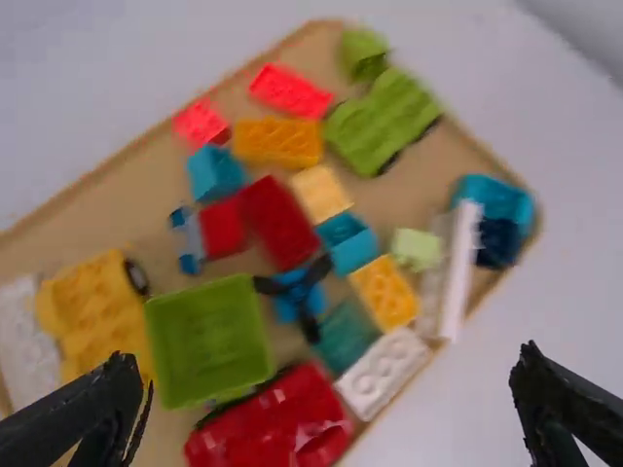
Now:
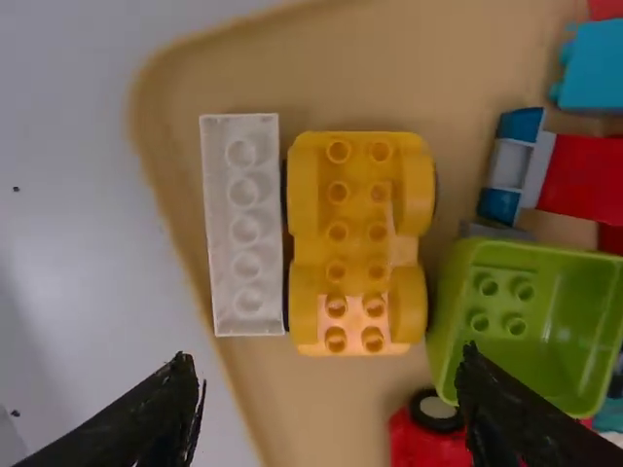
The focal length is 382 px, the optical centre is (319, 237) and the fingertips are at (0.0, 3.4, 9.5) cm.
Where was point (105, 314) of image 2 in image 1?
out of view
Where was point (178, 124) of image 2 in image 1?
out of view
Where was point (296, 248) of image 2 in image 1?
[65, 348]
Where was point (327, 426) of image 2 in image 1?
out of view
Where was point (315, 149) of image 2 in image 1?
[52, 285]
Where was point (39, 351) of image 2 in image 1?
out of view
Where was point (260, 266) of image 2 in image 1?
[49, 375]
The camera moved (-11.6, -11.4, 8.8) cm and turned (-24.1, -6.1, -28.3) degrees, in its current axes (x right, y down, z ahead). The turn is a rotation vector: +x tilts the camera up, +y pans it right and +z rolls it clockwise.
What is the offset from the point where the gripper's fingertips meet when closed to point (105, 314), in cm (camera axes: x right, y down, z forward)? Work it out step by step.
Match in image 1: out of view, so can't triangulate
Estimated depth ≈ 18.7 cm
Right of the camera = (x − centre x) × depth / focal length = (105 − 319) × 18.7 / 382 = -10.5 cm
Down from the camera = (y − centre y) × depth / focal length = (314 − 237) × 18.7 / 382 = 3.8 cm
Offset = (right, down, depth) − fingertips = (-10.5, 3.8, 18.7) − (0.0, 3.4, 9.5) = (-10.5, 0.4, 9.2) cm
Between the fingers? no
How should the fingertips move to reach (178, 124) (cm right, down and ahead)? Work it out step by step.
Match in image 1: out of view, so can't triangulate
Estimated depth ≈ 16.8 cm
Right of the camera = (x − centre x) × depth / focal length = (178 − 319) × 16.8 / 382 = -6.2 cm
Down from the camera = (y − centre y) × depth / focal length = (124 − 237) × 16.8 / 382 = -5.0 cm
Offset = (right, down, depth) − fingertips = (-6.2, -5.0, 16.8) − (0.0, 3.4, 9.5) = (-6.2, -8.4, 7.3) cm
Between the fingers? no
